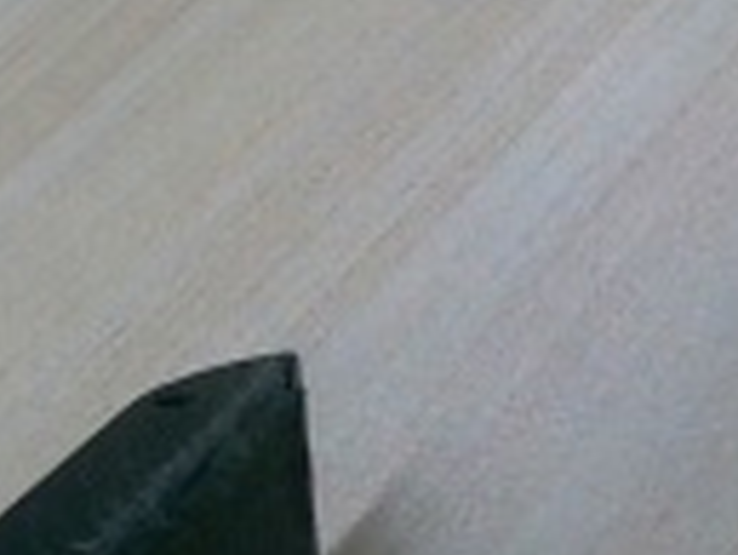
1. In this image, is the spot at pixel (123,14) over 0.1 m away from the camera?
yes
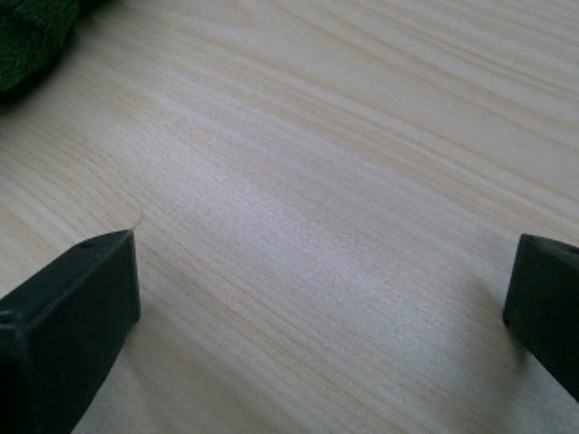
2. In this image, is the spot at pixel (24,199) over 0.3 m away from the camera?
no
